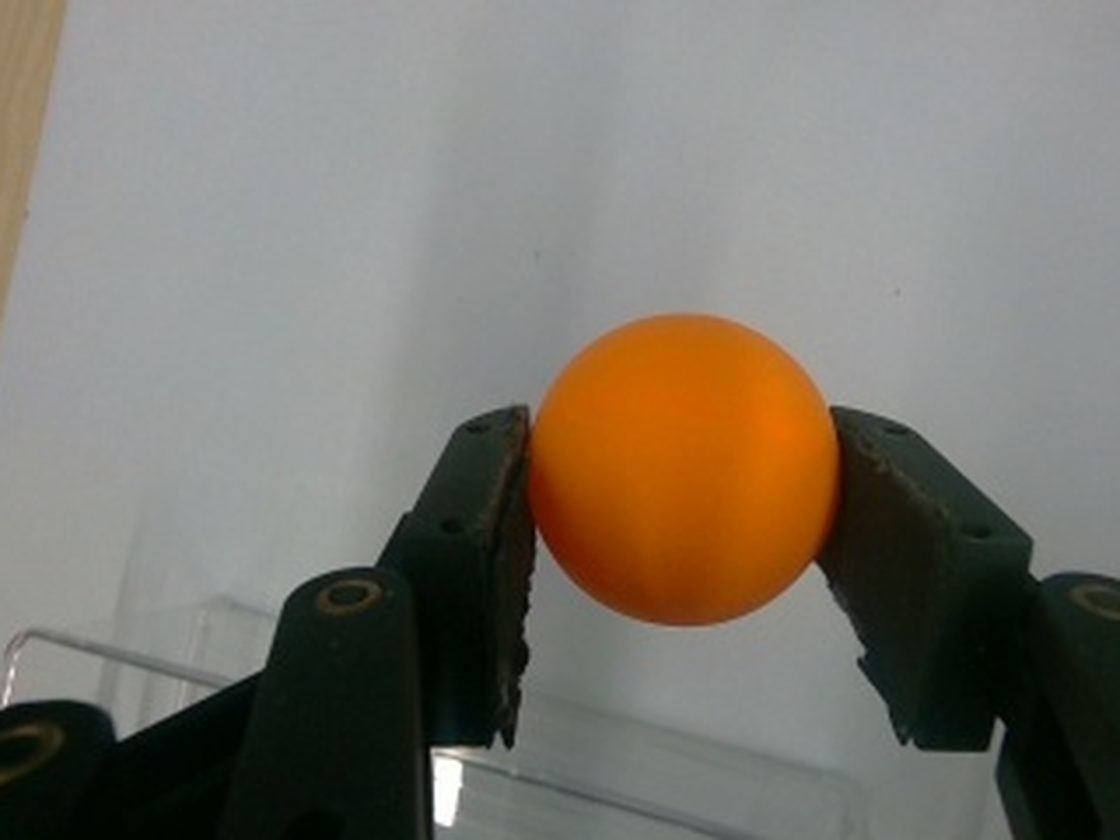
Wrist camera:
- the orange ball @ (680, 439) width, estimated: 34 millimetres
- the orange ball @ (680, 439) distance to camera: 76 millimetres
